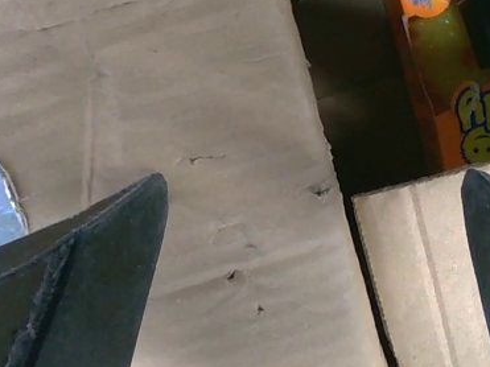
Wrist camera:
Operator: The box near (486, 114) is on the left or the right of the end effector? Answer in JSON.
Robot: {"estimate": "right"}
Operator: How far is the box near (486, 114) in front of your fingers, counting only the gripper's forward direction in centimetres? A rough figure will do. Answer in JSON.
Robot: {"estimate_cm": 11}
